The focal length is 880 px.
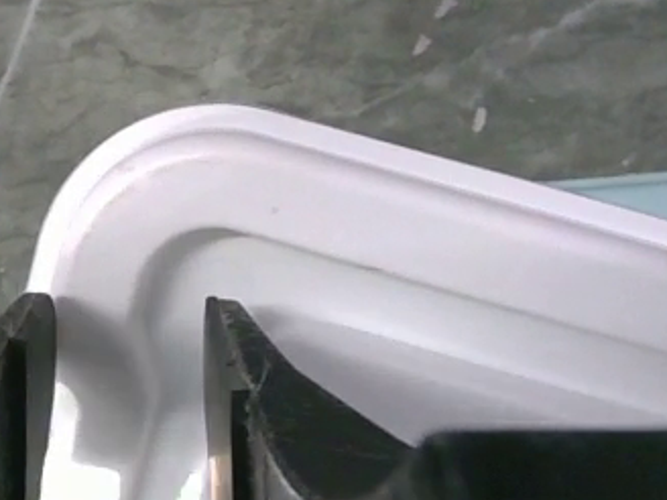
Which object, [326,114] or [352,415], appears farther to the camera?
[326,114]

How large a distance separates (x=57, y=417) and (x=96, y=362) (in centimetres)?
1.3

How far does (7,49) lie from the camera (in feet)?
0.947

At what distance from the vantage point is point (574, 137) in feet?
1.025

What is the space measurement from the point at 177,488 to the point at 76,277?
0.046m

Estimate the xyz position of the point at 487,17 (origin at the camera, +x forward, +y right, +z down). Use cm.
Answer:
(30.2, 4.9, -7.7)

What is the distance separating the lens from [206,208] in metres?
0.148

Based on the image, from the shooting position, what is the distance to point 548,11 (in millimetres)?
303

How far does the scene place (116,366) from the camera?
0.153 m

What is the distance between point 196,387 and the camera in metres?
0.160

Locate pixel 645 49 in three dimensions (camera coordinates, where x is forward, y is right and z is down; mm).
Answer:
(308, 99, -66)

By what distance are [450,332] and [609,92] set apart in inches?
7.02

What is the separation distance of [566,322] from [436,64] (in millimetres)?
163

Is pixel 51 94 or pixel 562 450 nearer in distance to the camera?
pixel 562 450

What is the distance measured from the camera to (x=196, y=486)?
16.6cm

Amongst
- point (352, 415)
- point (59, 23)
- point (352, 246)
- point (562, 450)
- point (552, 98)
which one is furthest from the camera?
point (552, 98)

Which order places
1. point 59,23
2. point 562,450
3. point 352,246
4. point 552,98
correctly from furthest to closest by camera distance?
point 552,98
point 59,23
point 352,246
point 562,450

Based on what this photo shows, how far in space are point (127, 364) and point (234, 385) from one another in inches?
2.22

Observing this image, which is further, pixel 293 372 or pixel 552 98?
pixel 552 98

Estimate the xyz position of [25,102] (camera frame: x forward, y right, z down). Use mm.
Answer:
(293, -108, -51)

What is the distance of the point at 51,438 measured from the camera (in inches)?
6.12

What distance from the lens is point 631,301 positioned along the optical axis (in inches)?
6.22

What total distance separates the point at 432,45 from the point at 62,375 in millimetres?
192
